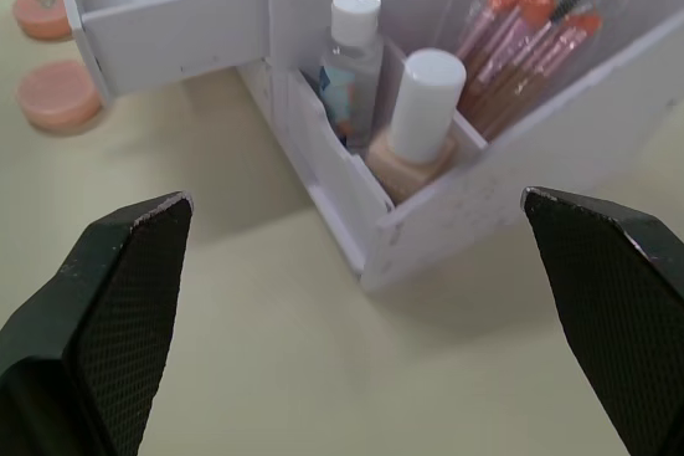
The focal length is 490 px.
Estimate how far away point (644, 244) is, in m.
0.068
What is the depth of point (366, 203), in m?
0.227
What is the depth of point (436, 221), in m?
0.223
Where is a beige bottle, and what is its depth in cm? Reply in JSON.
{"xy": [412, 152], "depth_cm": 20.9}
